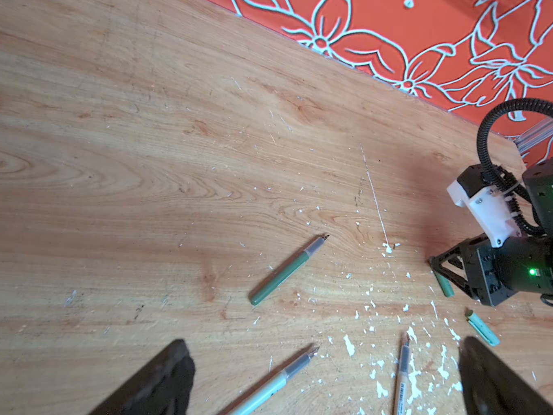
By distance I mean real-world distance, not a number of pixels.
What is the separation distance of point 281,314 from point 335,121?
0.30 meters

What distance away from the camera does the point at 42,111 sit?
1.022ft

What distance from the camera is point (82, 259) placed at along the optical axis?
0.27m

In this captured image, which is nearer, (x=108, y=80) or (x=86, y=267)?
(x=86, y=267)

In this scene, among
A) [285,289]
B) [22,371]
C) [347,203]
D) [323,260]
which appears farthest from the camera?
[347,203]

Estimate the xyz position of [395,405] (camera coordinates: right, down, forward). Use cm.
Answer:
(13.2, 20.4, 29.3)

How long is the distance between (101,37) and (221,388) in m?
0.40

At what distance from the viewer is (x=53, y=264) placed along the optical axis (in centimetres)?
26.3

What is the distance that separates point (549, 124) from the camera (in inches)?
25.79

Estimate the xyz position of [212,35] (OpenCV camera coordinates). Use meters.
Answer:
(-0.095, -0.251, 0.438)

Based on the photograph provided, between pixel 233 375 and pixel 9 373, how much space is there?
0.505 feet

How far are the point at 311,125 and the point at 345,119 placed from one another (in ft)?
0.26

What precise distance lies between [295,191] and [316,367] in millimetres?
194

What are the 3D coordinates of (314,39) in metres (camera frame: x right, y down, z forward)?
(0.080, -0.315, 0.533)

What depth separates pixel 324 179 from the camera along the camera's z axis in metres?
0.39

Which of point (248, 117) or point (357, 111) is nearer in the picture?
point (248, 117)

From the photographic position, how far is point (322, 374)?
0.29 meters

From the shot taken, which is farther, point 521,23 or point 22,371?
point 521,23

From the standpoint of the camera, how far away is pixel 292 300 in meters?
0.31

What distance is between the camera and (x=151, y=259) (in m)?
0.29

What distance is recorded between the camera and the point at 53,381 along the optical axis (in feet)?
0.77

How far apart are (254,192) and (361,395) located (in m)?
0.24

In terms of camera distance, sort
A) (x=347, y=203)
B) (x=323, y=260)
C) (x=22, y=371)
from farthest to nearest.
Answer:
(x=347, y=203) → (x=323, y=260) → (x=22, y=371)
